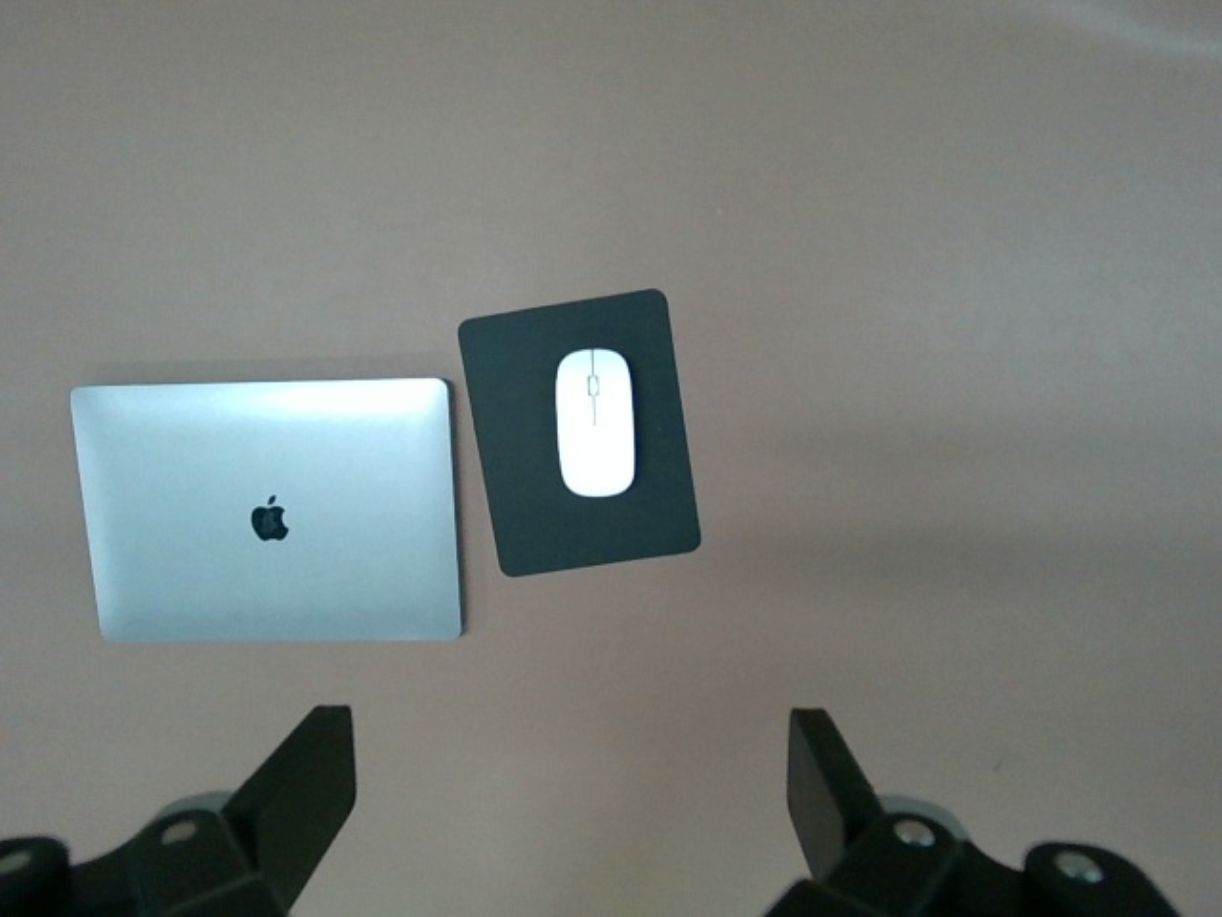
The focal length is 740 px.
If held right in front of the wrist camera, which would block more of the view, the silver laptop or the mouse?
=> the silver laptop
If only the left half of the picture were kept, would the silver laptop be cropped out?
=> no
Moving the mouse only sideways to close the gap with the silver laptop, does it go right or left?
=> left
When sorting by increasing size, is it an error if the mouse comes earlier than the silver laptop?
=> no
